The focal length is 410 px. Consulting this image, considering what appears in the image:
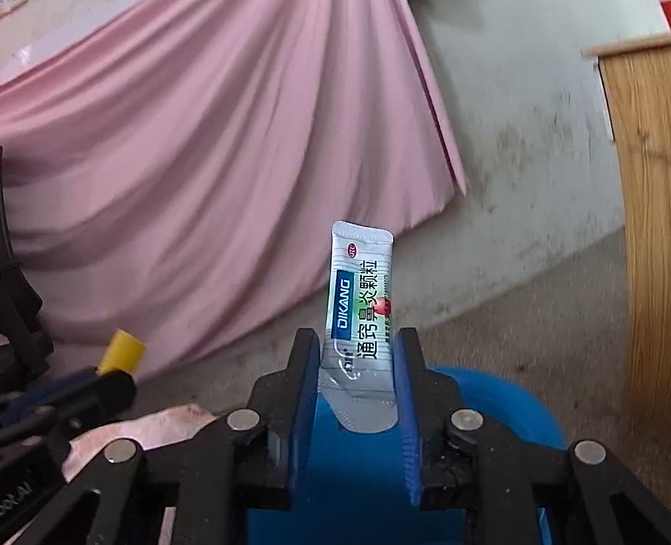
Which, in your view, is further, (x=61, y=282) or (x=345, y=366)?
(x=61, y=282)

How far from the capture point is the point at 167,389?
117.8 cm

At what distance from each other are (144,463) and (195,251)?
1.029 m

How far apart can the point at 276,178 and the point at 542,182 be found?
94.0cm

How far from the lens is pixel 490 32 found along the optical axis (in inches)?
44.22

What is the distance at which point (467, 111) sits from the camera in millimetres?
1174

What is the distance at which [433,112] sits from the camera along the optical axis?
42.37 inches

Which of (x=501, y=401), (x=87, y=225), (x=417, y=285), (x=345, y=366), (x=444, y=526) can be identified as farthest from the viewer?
(x=417, y=285)

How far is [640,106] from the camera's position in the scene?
42.3 cm

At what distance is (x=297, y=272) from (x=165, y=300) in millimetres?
375

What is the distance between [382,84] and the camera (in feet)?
3.380

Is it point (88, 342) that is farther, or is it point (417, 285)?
point (417, 285)

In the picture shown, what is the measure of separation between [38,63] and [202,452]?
1.243 meters

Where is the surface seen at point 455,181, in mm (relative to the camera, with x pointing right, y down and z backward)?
(352, -265, -1137)

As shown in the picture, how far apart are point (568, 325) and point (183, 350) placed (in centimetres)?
111.0

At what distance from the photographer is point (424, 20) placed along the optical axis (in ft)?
3.509

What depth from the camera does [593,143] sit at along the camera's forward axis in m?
1.323

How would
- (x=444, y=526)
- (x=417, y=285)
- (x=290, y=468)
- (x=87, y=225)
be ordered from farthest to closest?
(x=417, y=285) > (x=87, y=225) > (x=444, y=526) > (x=290, y=468)

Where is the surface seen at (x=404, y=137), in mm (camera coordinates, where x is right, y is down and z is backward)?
(191, -374, -1072)

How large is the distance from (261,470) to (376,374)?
0.057m

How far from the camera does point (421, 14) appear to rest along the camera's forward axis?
1063 mm

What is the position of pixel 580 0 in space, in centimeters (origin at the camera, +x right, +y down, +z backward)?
(100.7, -110.2, -116.4)
